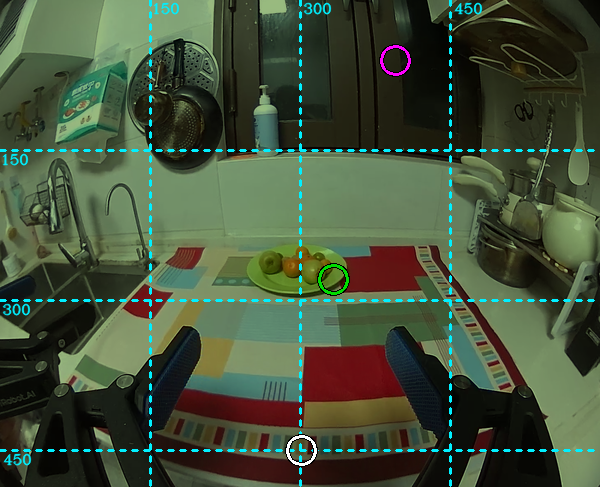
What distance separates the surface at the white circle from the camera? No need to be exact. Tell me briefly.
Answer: Roughly 8 inches.
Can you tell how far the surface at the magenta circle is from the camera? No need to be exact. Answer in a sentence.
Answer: The camera is 21 inches from the surface at the magenta circle.
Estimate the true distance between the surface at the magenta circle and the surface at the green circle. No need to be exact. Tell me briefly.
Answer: Roughly 24 inches.
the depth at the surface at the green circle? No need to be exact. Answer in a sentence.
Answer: The surface at the green circle sits about 20 inches away.
